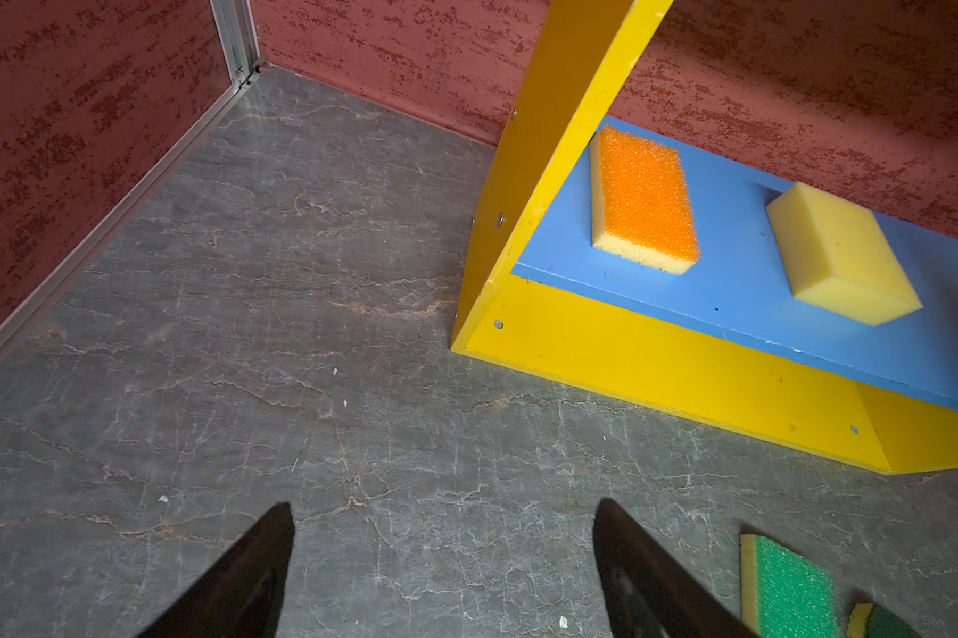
Query: To protect a centred gripper from the orange-topped sponge, on which side should a bumper pad go, right or left?
Options: right | left
Result: right
Query: On which side of the orange-topped sponge, right or left as the camera sees it, should a brace go so it doesn't tip when the gripper pulls it sideways?
Options: right | left
Result: left
